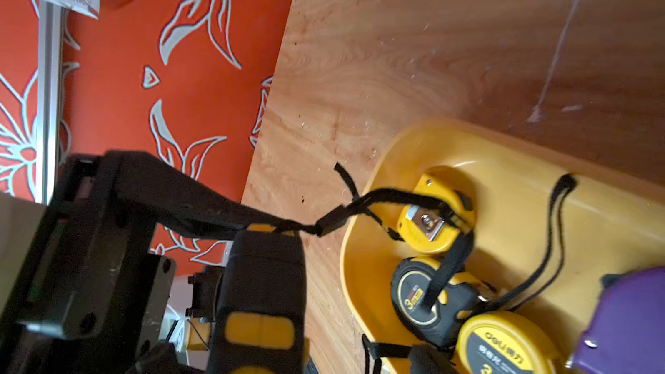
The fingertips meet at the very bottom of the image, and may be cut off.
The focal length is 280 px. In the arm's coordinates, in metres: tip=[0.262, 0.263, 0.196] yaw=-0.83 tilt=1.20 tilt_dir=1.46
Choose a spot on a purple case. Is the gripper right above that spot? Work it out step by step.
Purple case: pixel (626, 344)
Going straight down, the gripper lands at: (299, 361)
Offset right in the image ≈ 0.046 m
Offset up in the image ≈ 0.001 m
Image right, in the arm's axes = (cos(yaw), sin(yaw)) = (cos(-0.83), sin(-0.83)) = (0.675, -0.738)
Image up, in the arm's axes = (-sin(yaw), cos(yaw)) = (0.738, 0.675)
Move = offset right × image right + offset up × image up = 0.046 × (0.675, -0.738) + 0.001 × (0.738, 0.675) = (0.032, -0.033) m
New position = tip + move = (0.262, 0.263) + (0.032, -0.033) = (0.294, 0.230) m
Length of the move = √(0.032² + (-0.033)²) = 0.046 m
Lined up (within 0.02 m)? 0.046 ≥ 0.02, so no
